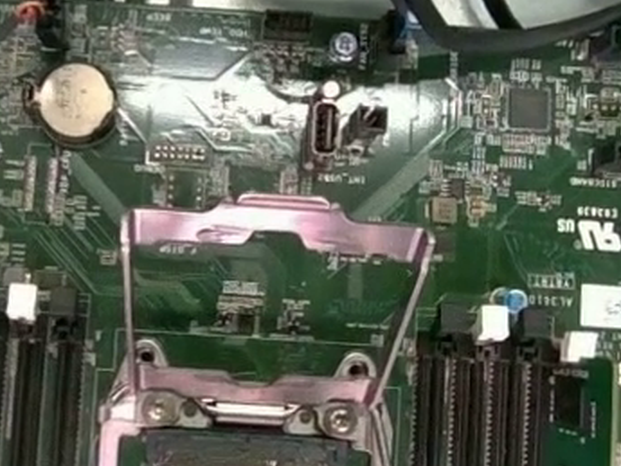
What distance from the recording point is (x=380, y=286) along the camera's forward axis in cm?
19.5

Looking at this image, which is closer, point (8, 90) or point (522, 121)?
point (8, 90)

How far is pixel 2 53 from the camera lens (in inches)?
7.37

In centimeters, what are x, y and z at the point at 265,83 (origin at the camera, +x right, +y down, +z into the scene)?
(-1.3, -4.0, 19.7)

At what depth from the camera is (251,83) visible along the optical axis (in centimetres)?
19.7

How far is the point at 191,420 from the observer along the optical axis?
0.18 metres

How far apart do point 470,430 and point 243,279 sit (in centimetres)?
7.0

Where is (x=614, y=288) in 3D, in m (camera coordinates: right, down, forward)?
(0.081, 0.015, 0.204)

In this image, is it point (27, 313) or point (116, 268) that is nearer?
point (27, 313)

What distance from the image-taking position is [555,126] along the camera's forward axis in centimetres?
20.9

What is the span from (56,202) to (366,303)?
0.09 metres

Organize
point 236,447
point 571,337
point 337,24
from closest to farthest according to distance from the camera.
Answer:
1. point 236,447
2. point 571,337
3. point 337,24

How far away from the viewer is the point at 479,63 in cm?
20.7

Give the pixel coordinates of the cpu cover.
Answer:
(229,231)

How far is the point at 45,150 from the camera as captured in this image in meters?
0.19

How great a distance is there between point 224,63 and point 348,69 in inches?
1.34

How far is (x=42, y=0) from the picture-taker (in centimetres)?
17.2

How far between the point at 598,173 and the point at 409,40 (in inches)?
2.48
